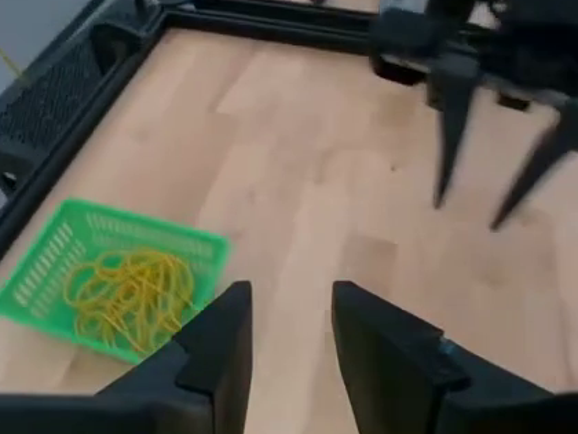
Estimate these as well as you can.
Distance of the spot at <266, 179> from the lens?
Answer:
465 mm
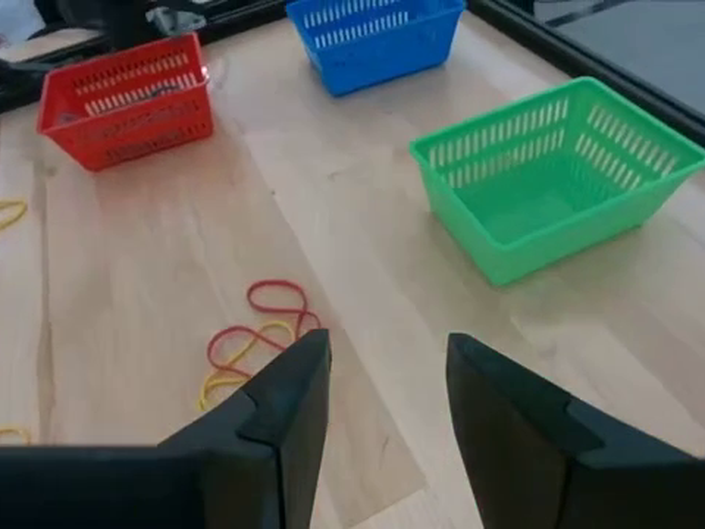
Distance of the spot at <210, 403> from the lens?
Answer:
285 mm
